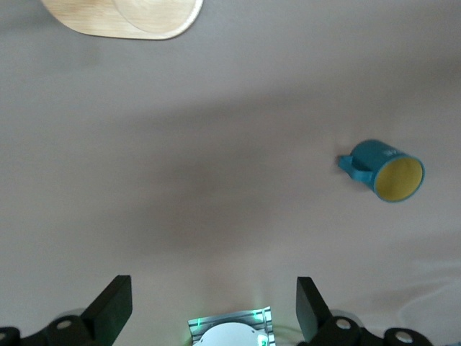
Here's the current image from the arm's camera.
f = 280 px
For someone facing the lens head-on, which arm, right or left, would have to reach across their body to touch the bamboo cutting board located at (x=146, y=19)?
[A] left [B] right

[A] left

Does the cup appear somewhere other than left of the photo's centre?
[A] no [B] yes

[B] yes

